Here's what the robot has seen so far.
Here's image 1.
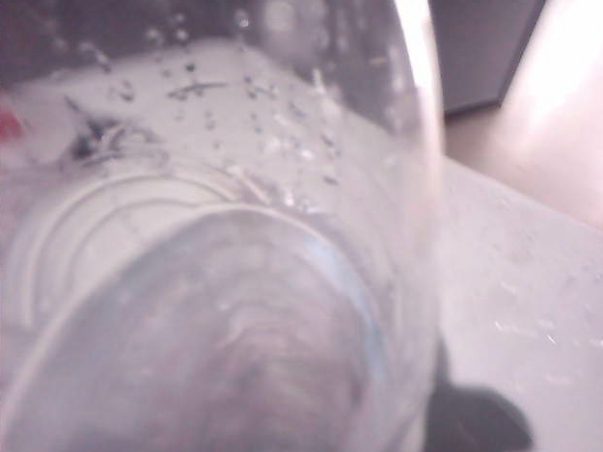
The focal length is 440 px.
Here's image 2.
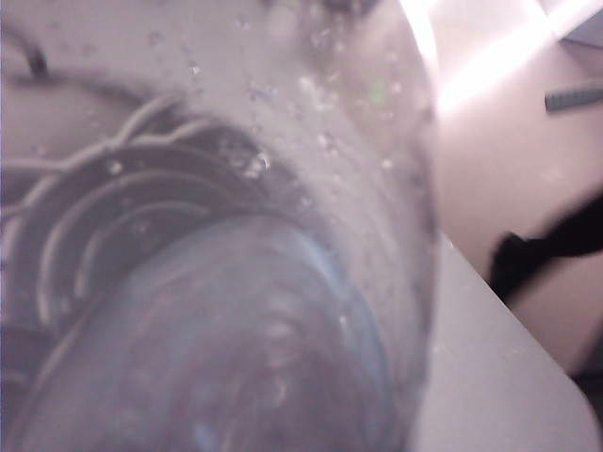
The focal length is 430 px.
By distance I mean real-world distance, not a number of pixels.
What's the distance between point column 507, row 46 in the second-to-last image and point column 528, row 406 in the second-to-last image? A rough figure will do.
About 2.0 m.
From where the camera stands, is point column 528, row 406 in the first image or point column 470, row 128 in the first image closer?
Point column 528, row 406 in the first image.
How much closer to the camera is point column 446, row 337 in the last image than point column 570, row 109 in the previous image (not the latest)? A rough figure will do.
2.0 m.
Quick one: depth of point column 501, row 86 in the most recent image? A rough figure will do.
About 2.8 m.
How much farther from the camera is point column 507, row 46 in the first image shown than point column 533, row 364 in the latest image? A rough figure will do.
1.5 m.
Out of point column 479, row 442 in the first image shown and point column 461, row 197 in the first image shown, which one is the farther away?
Point column 461, row 197 in the first image shown.
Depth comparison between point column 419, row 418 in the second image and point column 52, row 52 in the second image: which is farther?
Point column 419, row 418 in the second image.
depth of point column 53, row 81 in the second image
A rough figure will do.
About 0.2 m.
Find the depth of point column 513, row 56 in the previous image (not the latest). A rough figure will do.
About 2.0 m.
